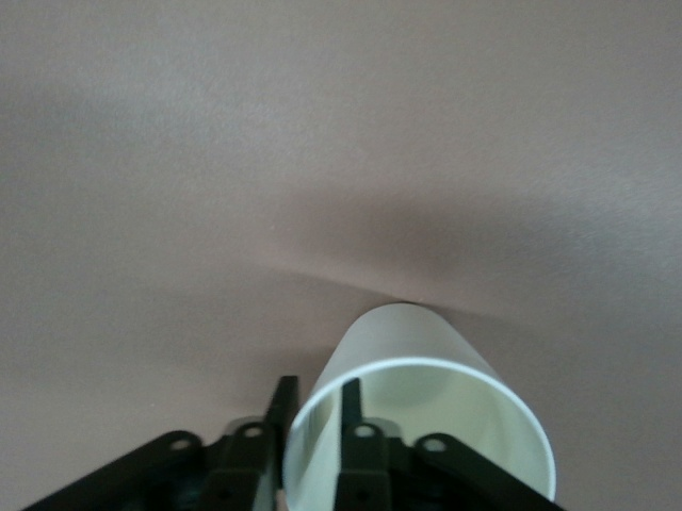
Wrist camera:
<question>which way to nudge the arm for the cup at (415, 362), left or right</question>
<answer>right</answer>
